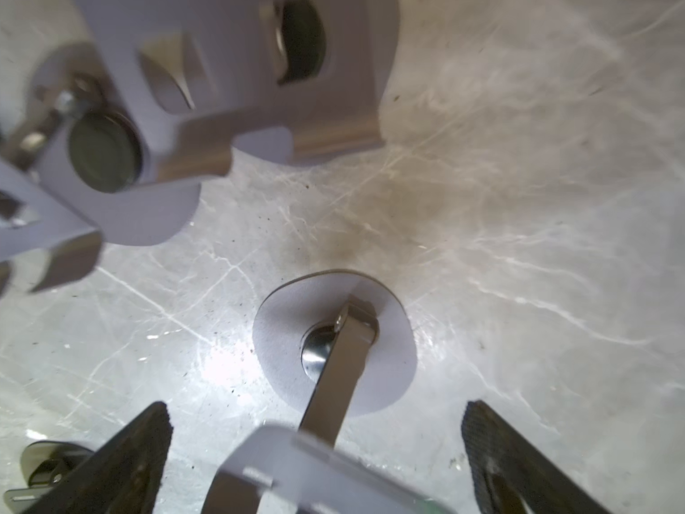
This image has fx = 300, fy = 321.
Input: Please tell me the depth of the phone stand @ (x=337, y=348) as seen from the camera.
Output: 12.7 centimeters
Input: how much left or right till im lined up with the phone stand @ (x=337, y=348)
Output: right: 1.0 centimeters
